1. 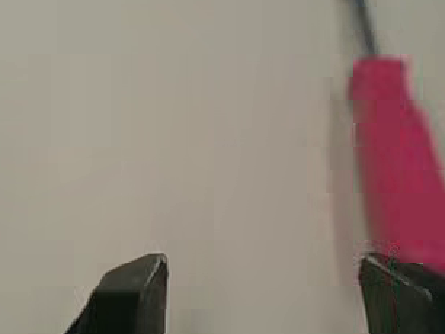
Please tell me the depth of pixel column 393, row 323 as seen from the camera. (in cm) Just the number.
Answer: 8.2
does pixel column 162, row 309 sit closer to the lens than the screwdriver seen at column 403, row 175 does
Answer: Yes
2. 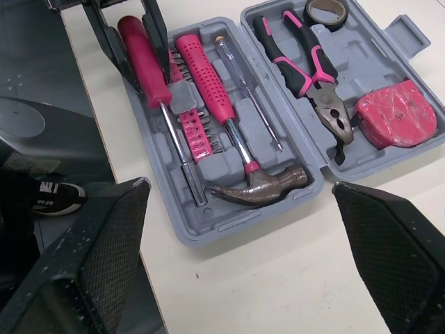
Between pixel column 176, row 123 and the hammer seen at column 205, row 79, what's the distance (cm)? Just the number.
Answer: 4.8
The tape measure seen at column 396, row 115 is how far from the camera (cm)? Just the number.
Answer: 23.1
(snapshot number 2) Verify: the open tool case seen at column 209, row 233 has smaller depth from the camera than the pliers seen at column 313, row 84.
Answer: Yes
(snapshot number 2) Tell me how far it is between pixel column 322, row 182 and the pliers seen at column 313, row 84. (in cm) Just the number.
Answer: 9.8
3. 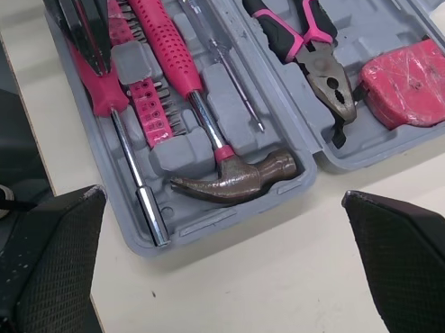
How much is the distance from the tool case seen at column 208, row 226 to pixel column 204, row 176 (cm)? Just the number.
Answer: 3.7
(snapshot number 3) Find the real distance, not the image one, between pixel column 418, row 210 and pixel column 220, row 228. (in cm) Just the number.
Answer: 13.0
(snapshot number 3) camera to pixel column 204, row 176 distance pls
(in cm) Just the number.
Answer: 22.2
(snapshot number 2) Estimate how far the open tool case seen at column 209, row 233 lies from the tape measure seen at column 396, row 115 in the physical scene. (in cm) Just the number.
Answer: 18.7
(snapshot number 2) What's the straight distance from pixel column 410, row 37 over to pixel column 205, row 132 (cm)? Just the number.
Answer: 20.7
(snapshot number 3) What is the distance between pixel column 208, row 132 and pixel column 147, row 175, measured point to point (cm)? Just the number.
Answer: 4.7
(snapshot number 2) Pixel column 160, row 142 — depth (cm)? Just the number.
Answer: 23.0
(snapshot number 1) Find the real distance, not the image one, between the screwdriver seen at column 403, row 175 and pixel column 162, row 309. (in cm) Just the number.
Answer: 8.6
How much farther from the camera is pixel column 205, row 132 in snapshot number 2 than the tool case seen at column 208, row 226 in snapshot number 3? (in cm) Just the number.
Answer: 4.2
